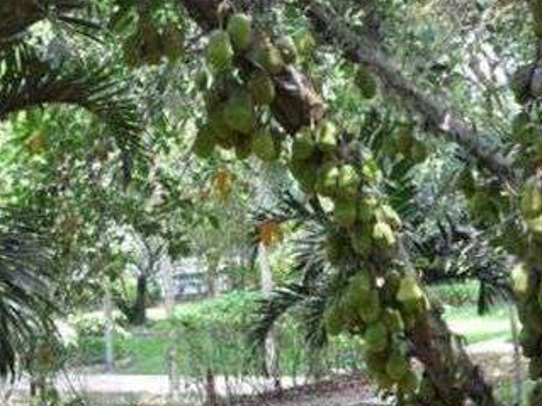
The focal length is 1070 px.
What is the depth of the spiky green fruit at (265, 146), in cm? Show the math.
Endpoints: (266, 127), (266, 161)
True span ~ 8.3 cm
Span in the image = 161 - 127 = 34 px
Distance = focal length * true span / span in the image = 1070 * 8.3 / 34 = 261.2 cm
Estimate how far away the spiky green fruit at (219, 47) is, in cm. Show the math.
Endpoints: (219, 29), (219, 70)
True span ~ 9.2 cm
Span in the image = 70 - 29 = 41 px
Distance = focal length * true span / span in the image = 1070 * 9.2 / 41 = 240.1 cm
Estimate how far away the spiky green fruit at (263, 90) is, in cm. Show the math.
Endpoints: (262, 71), (262, 105)
True span ~ 8.0 cm
Span in the image = 105 - 71 = 34 px
Distance = focal length * true span / span in the image = 1070 * 8.0 / 34 = 251.8 cm
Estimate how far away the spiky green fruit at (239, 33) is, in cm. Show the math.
Endpoints: (239, 13), (239, 50)
True span ~ 8.6 cm
Span in the image = 50 - 13 = 37 px
Distance = focal length * true span / span in the image = 1070 * 8.6 / 37 = 248.7 cm
